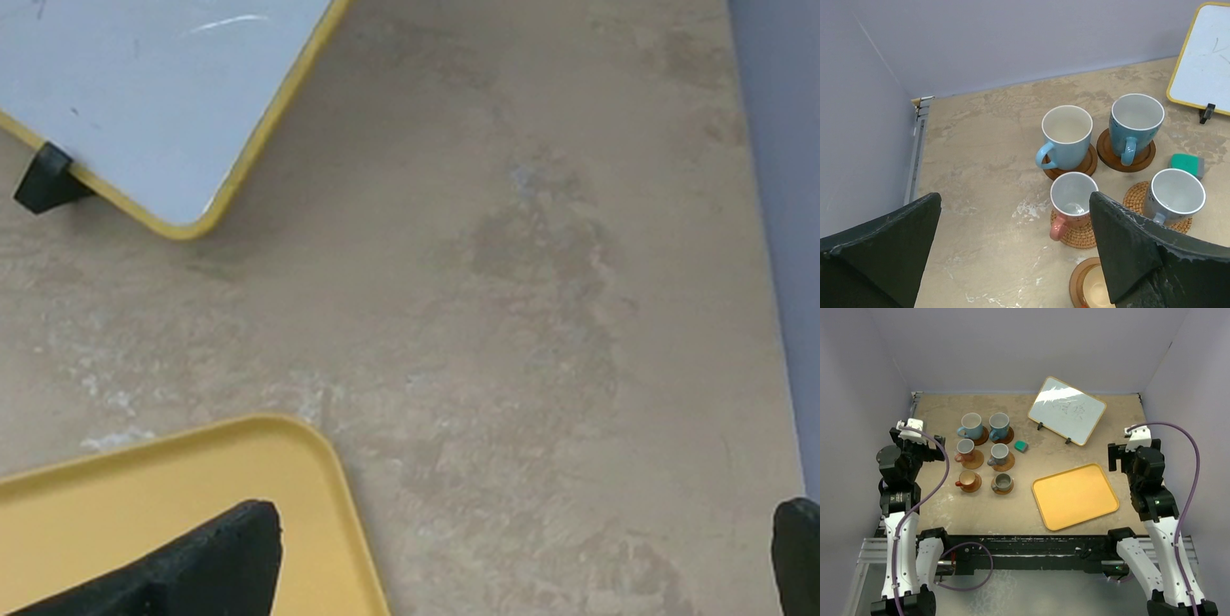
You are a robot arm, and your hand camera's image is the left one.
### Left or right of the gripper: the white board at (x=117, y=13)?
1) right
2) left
2)

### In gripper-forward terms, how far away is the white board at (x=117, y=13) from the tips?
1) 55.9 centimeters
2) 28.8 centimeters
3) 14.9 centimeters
2)

